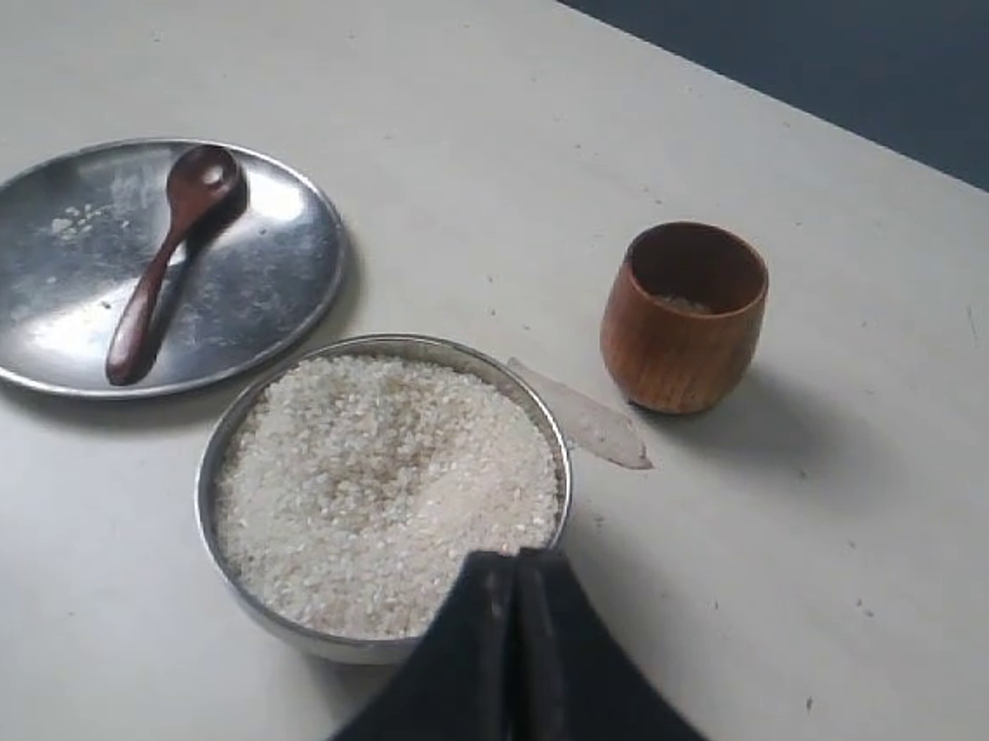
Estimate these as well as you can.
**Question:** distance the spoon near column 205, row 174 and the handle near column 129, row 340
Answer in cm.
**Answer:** I'd say 13.2 cm.

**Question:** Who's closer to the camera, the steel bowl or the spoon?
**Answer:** Should be the steel bowl.

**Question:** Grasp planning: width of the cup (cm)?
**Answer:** Best guess: 7.0 cm.

